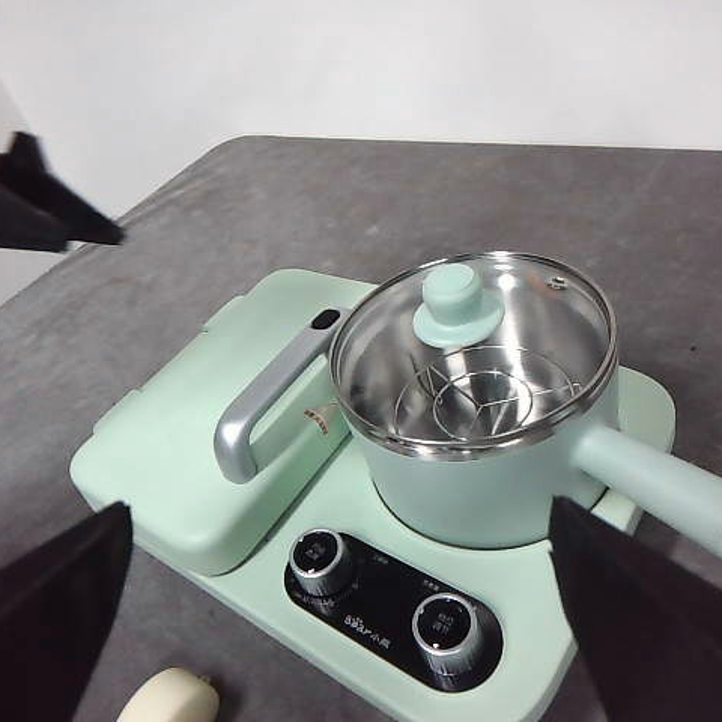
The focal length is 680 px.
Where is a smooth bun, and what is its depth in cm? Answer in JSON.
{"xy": [173, 697], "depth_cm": 38.4}
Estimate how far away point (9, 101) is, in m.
1.451
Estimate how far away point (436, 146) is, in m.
0.881
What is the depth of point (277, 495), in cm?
42.7
